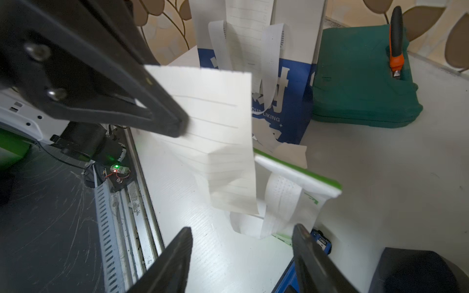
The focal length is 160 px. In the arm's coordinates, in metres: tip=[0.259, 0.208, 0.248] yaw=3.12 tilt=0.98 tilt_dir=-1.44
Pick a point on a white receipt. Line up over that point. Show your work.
White receipt: pixel (212, 94)
Going straight down, the gripper lands at: (267, 239)
Offset right in the picture: about -0.001 m
Offset up in the picture: about 0.053 m
Picture right, in the arm's axes = (cos(yaw), sin(yaw)) = (cos(3.12), sin(3.12)) = (-1.000, 0.022)
Picture up, in the arm's axes = (-sin(yaw), cos(yaw)) = (-0.022, -1.000)
Move = offset right * picture right + offset up * picture up = -0.001 * (-1.000, 0.022) + 0.053 * (-0.022, -1.000) = (0.000, -0.053) m
Target = tip + move = (0.259, 0.208) + (0.000, -0.053) = (0.259, 0.155) m
Distance to move = sqrt(0.000^2 + (-0.053)^2) = 0.053 m
Already lined up (within 0.02 m)? 0.053 >= 0.02, so no
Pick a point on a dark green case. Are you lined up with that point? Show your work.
Dark green case: pixel (359, 95)
Going straight down, the gripper lands at: (267, 239)
Offset right in the picture: about 0.203 m
Offset up in the picture: about 0.238 m
Picture right, in the arm's axes = (cos(yaw), sin(yaw)) = (cos(3.12), sin(3.12)) = (-1.000, 0.022)
Picture up, in the arm's axes = (-sin(yaw), cos(yaw)) = (-0.022, -1.000)
Move = offset right * picture right + offset up * picture up = 0.203 * (-1.000, 0.022) + 0.238 * (-0.022, -1.000) = (-0.208, -0.234) m
Target = tip + move = (0.259, 0.208) + (-0.208, -0.234) = (0.051, -0.026) m
Distance to move = sqrt((-0.208)^2 + (-0.234)^2) = 0.313 m
Lined up (within 0.02 m)? 0.313 >= 0.02, so no
